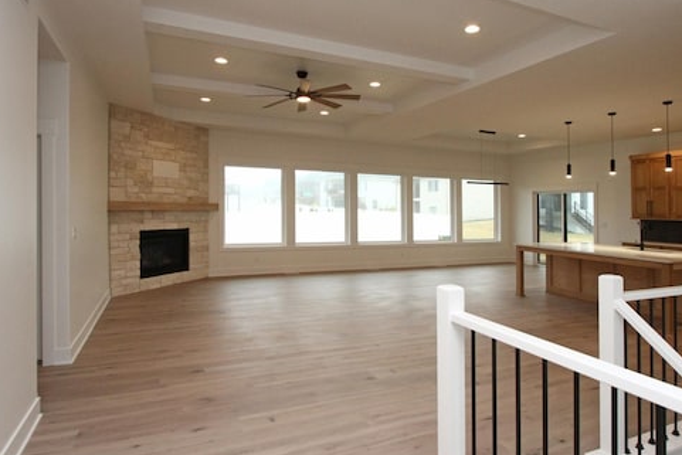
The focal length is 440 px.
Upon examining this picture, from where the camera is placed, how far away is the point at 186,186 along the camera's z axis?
797cm

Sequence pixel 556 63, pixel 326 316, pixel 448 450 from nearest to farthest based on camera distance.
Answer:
pixel 448 450 < pixel 556 63 < pixel 326 316

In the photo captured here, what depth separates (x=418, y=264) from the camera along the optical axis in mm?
10379

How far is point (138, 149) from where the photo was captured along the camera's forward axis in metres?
6.94

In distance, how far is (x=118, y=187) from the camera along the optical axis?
659 cm

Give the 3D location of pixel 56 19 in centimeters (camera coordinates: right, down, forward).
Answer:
(-217, -160, 342)

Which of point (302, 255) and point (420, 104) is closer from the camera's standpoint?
point (420, 104)

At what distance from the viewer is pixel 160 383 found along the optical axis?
349cm

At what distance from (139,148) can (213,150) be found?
1.73m

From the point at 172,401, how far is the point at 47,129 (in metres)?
2.44

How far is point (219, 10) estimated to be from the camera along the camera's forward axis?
376 cm

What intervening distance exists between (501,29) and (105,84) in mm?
4617

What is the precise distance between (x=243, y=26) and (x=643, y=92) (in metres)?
4.78

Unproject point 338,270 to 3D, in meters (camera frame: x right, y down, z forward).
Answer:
(-0.04, 0.90, 9.60)

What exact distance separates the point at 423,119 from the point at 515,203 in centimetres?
544

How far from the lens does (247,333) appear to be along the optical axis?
479 cm

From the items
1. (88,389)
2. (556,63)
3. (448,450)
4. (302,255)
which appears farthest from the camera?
(302,255)

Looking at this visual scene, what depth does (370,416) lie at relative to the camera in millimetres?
2913

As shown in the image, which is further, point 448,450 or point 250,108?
point 250,108

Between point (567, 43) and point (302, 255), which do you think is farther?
point (302, 255)

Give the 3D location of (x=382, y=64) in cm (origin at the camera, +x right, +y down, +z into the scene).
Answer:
(46, -179, 471)

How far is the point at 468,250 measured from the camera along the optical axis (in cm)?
1097

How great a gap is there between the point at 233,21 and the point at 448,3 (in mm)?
1925
